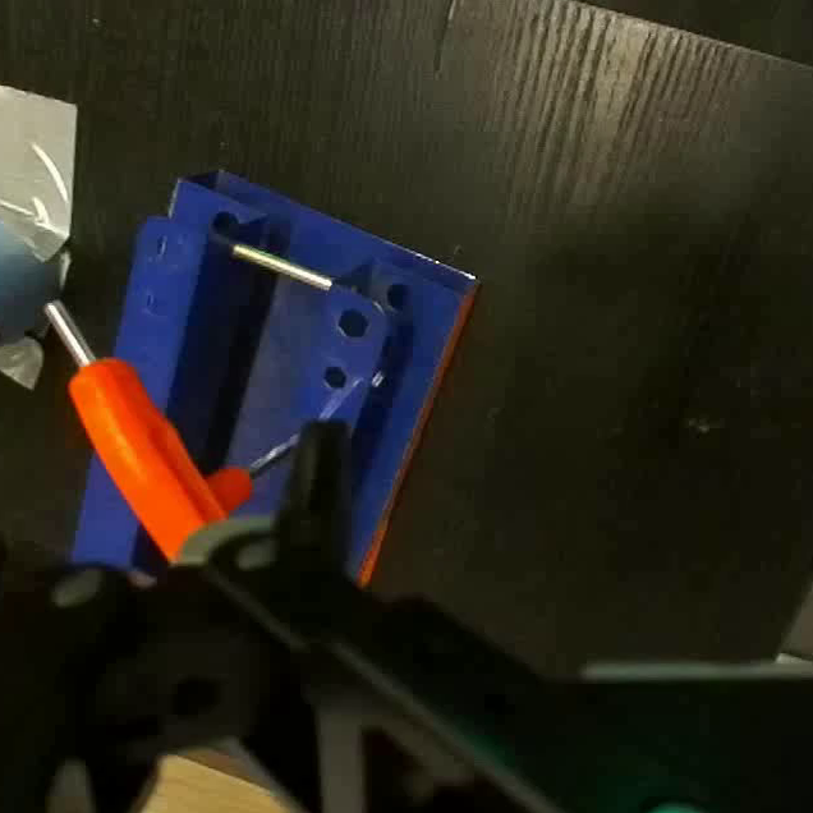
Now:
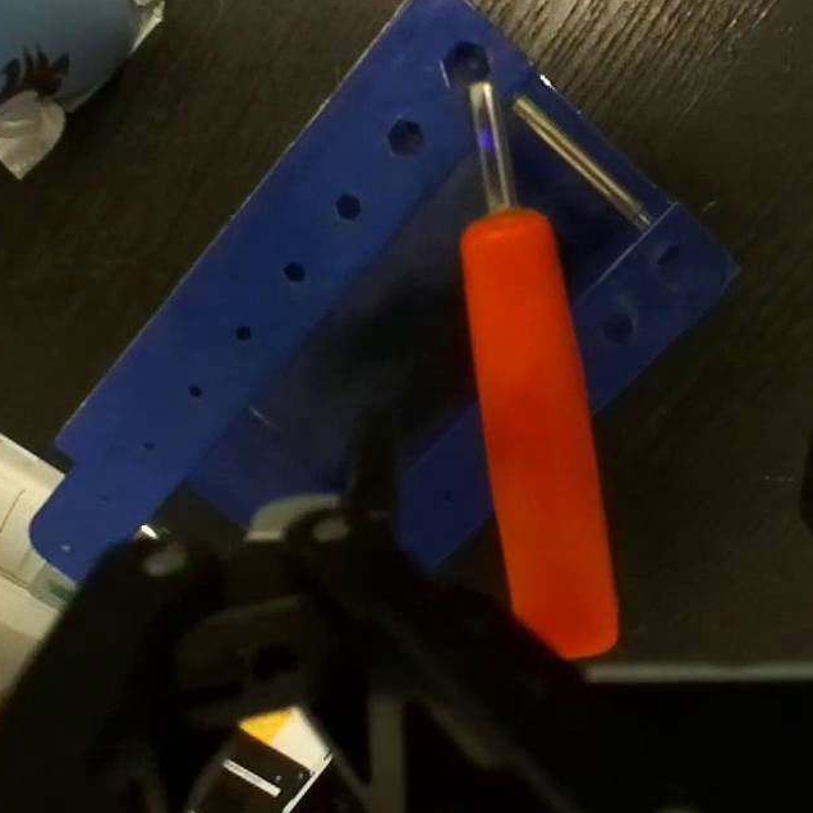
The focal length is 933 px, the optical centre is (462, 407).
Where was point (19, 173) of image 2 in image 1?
[31, 386]
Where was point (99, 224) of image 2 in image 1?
hidden
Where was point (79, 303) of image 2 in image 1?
hidden
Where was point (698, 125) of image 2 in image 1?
[423, 197]
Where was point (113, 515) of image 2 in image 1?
hidden
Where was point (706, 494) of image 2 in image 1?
[559, 461]
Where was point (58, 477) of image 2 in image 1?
hidden
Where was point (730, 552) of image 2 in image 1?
[600, 501]
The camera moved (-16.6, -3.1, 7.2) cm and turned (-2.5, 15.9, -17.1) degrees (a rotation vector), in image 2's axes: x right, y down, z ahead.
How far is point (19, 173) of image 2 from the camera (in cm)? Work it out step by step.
Same point in image 1: (31, 386)
Lens distortion: small
With the camera's turn undone = (31, 386) rotated by (2.5, -15.9, 17.1) degrees = (-300, 143)
Parallax in x = -300 - 19 = -319 px
Pixels from centre = -300 - 462 = -762 px
Depth = (focal length * move right - pixels from centre * move ahead) / parallax = (933 * (-16.6) - (-762) * 7.2) / (-319) = (-15487.8 - (-5486.4)) / (-319) = -10001.4 / (-319) = 31.4 cm
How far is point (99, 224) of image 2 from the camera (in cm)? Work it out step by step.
Same point in image 1: hidden, so can't triangulate
Estimated depth: about 31.7 cm
